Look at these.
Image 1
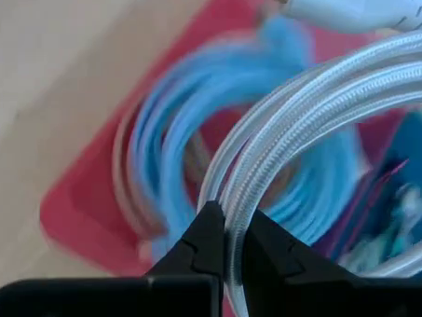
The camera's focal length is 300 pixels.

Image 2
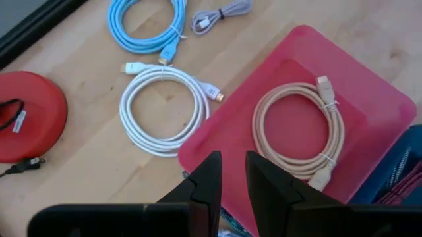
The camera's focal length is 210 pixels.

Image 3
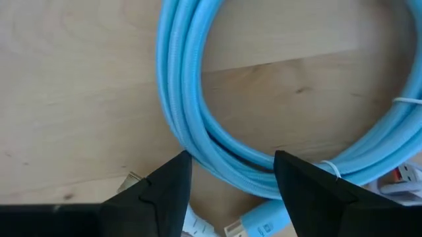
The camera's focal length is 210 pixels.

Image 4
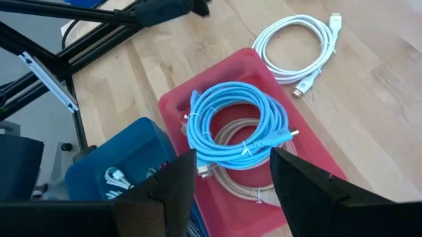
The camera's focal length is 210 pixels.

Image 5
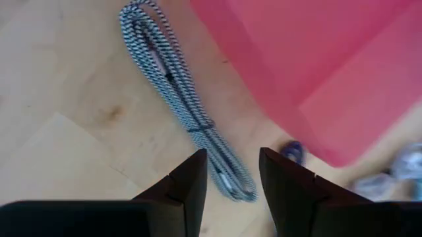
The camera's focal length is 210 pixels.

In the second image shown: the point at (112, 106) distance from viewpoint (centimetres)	34.6
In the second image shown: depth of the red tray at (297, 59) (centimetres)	34.7
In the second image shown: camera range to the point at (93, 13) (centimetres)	38.4
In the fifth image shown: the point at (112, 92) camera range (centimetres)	14.2
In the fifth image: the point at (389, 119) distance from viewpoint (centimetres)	23.3
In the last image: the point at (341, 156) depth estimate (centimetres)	22.4
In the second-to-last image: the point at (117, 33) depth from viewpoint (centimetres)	52.4
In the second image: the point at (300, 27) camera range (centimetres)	29.0
